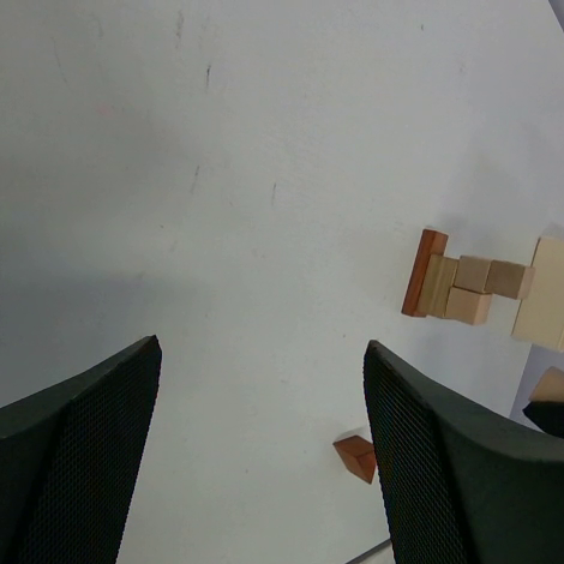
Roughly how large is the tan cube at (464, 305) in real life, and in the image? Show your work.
True size ≈ 3.5 cm
Edges: (448, 302), (487, 311)
Size in the image = sqrt((487 - 448)^2 + (311 - 302)^2) = 40 px
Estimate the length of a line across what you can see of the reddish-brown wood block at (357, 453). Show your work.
True size ≈ 4.7 cm
Edges: (349, 438), (372, 479)
Size in the image = sqrt((372 - 349)^2 + (479 - 438)^2) = 47 px
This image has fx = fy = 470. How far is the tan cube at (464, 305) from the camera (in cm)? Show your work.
Depth = focal length * true size / size in the image = 470 * 3.5 / 40 = 41.1 cm
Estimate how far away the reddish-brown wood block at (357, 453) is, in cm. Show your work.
Depth = focal length * true size / size in the image = 470 * 4.7 / 47 = 47.0 cm
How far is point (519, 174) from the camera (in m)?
0.61
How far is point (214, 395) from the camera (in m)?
0.33
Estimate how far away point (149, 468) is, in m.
0.31
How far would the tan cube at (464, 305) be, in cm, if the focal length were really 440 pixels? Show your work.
Depth = focal length * true size / size in the image = 440 * 3.5 / 40 = 38.5 cm
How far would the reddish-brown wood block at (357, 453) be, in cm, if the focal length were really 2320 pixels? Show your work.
Depth = focal length * true size / size in the image = 2320 * 4.7 / 47 = 232.0 cm
